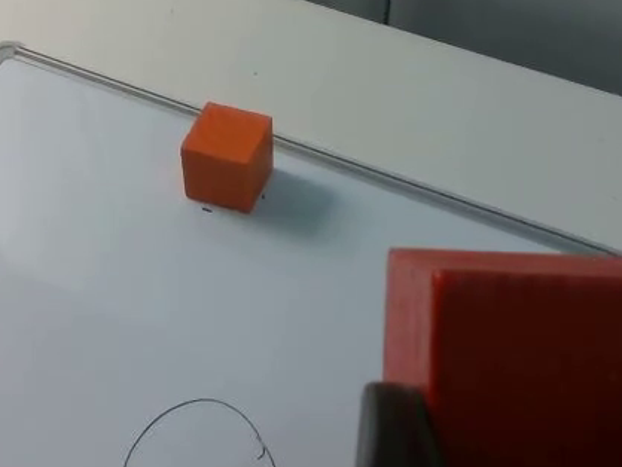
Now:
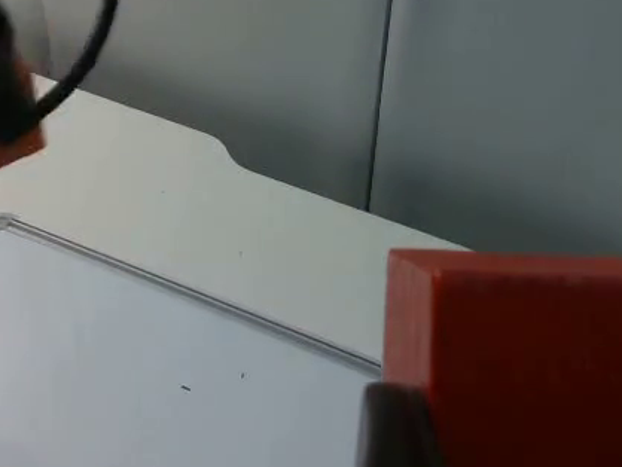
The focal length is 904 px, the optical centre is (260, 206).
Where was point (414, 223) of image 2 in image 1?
[438, 34]
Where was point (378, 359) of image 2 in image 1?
[404, 173]
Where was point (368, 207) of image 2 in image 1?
[387, 15]
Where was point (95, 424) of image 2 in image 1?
[122, 249]
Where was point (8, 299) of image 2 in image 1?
[22, 130]
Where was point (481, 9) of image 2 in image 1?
out of view
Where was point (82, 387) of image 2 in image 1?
[105, 214]
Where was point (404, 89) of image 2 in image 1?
out of view
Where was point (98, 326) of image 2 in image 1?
[117, 153]
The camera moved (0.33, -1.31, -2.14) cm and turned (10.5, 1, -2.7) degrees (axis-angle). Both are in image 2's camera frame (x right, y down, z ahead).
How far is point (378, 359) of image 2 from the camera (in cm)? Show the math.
Match in image 1: (404, 173)
Lens distortion: small
Without the rotation = (404, 173) rotated by (-10.5, -1, 2.7) degrees = (387, 346)
Disparity in y = 346 - 359 = -13 px
Pixels from centre = 346 - 206 = 140 px
Depth = (focal length · move down - pixels from centre · move ahead) / disparity = (904 · (-1.31) - 140 · (-2.14)) / (-13) = (-1184.24 - (-299.6)) / (-13) = -884.64 / (-13) = 68.0 cm
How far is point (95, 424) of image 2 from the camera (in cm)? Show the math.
Match in image 1: (122, 249)
Lens distortion: small
Without the rotation = (122, 249) rotated by (-10.5, -1, 2.7) degrees = (96, 412)
Disparity in y = 412 - 424 = -12 px
Pixels from centre = 412 - 206 = 206 px
Depth = (focal length · move down - pixels from centre · move ahead) / disparity = (904 · (-1.31) - 206 · (-2.14)) / (-12) = (-1184.24 - (-440.84)) / (-12) = -743.4 / (-12) = 61.9 cm
